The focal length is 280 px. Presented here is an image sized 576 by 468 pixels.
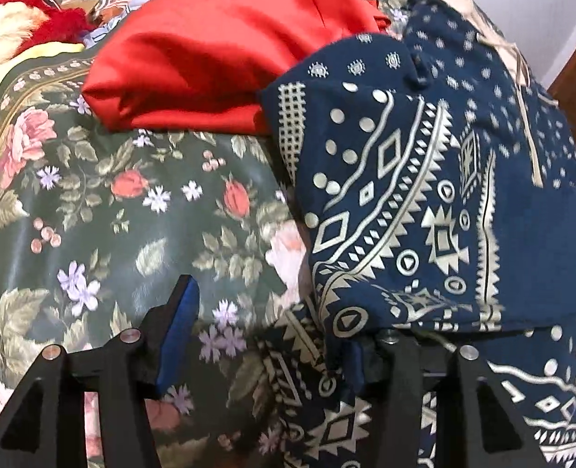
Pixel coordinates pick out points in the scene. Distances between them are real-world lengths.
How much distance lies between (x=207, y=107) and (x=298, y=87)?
63mm

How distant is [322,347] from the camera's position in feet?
0.392

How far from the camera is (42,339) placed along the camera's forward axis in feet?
0.282

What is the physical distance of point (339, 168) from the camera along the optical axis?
0.146 metres

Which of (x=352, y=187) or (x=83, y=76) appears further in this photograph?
(x=83, y=76)

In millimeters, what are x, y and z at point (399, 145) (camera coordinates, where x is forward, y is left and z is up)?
(142, -62, 47)

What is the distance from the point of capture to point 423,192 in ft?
0.452

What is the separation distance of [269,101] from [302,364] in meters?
0.139

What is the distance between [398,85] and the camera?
148mm

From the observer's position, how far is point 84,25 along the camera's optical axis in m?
0.253

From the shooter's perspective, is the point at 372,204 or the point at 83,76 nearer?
the point at 372,204

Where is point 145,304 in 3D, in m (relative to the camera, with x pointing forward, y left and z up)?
(0.113, 0.063, -0.033)

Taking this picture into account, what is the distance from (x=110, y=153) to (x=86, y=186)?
0.028 m

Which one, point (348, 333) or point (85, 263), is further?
point (85, 263)

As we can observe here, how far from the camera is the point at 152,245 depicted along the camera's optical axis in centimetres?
12.4

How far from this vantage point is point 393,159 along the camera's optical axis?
14.2cm

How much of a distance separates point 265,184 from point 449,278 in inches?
4.66

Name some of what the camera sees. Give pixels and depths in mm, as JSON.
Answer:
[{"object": "dark green floral bedspread", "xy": [85, 209], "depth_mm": 123}, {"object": "folded red garment", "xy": [213, 57], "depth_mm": 137}]
